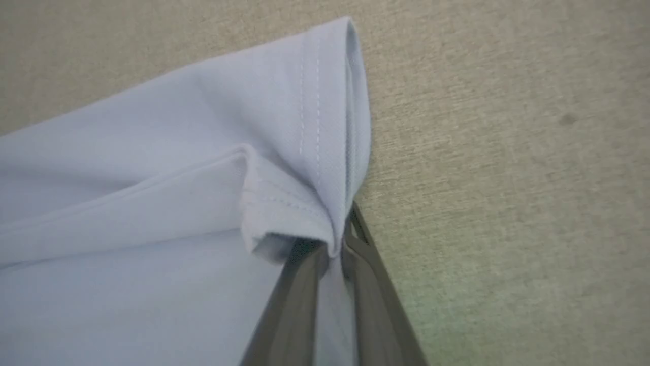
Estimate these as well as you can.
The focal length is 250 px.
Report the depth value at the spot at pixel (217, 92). 103 mm.
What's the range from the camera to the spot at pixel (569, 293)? 88 mm.
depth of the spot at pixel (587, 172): 92 mm.
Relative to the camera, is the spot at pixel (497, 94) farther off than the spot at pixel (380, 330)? Yes.
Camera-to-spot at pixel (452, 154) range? 100 mm.
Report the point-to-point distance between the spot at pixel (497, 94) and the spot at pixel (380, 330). 101 mm.
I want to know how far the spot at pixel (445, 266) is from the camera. 96 mm.
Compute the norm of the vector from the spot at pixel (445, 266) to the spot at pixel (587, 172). 65 mm.
